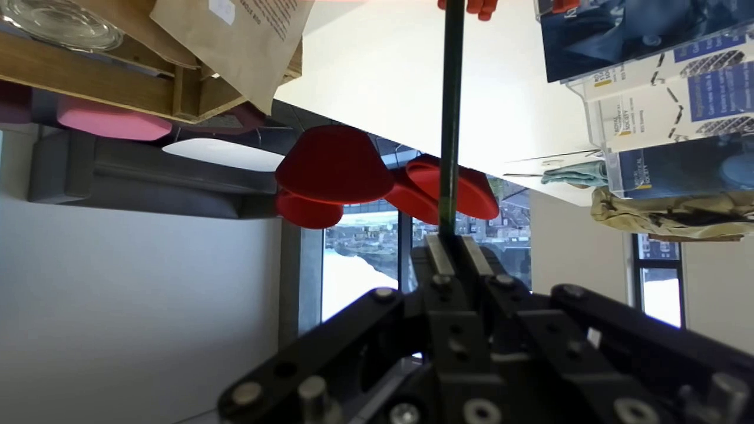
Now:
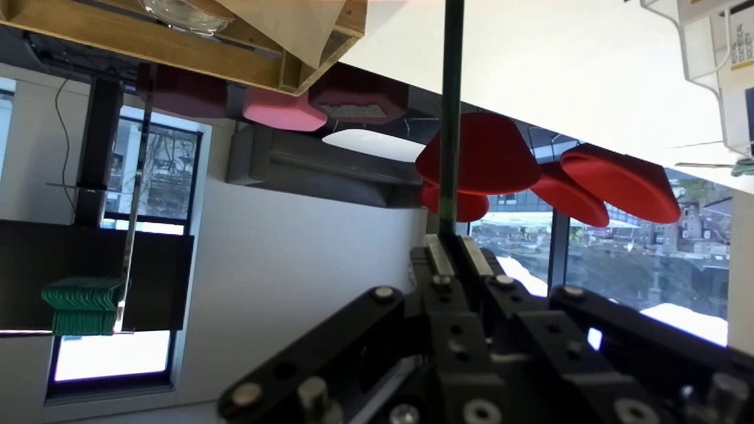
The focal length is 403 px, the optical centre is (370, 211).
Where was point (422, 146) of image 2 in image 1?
[279, 156]
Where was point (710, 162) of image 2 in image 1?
[527, 173]
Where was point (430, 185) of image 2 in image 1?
[286, 194]
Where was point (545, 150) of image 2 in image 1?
[390, 158]
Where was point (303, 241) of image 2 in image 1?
[140, 263]
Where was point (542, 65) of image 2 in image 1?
[421, 97]
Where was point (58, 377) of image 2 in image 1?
out of view
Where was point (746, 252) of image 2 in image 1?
[540, 237]
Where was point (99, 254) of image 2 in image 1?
out of view
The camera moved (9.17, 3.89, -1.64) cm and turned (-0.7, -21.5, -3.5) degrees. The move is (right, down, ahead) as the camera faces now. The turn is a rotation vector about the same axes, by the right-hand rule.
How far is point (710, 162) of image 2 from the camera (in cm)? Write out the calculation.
Same point in image 1: (527, 173)
Lens distortion: small
Corrected for the turn = (527, 173) rotated by (0.7, 21.5, 3.5) degrees = (746, 175)
Disparity in x = 746 - 710 = 36 px
Pixels from centre = 746 - 370 = 376 px
Depth = (focal length · move right - pixels from centre · move ahead) / disparity = (403 · 9.17 - 376 · (-1.64)) / 36 = (3695.51 - (-616.64)) / 36 = 4312.15 / 36 = 119.8 cm
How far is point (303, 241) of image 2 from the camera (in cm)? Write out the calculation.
Same point in image 1: (140, 263)
Lens distortion: small
Corrected for the turn = (140, 263) rotated by (0.7, 21.5, 3.5) degrees = (310, 244)
Disparity in x = 310 - 303 = 7 px, too small to triangulate
Estimated depth ≈ 447.4 cm
